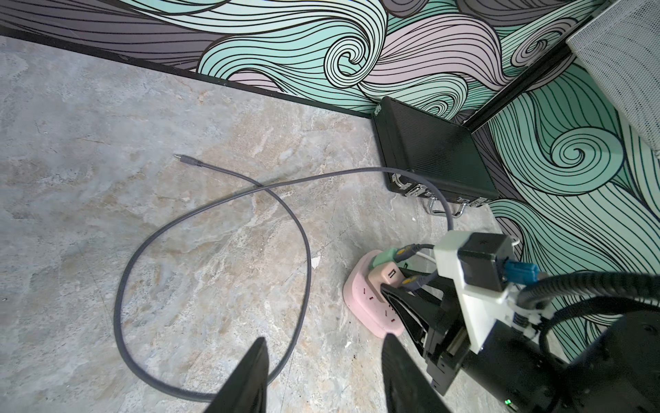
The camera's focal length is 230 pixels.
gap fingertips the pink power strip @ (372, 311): 0.24m.
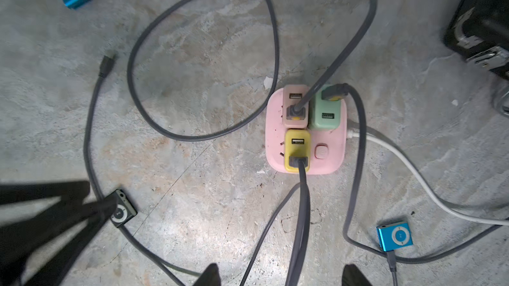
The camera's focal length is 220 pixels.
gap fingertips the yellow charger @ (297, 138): 0.14m.
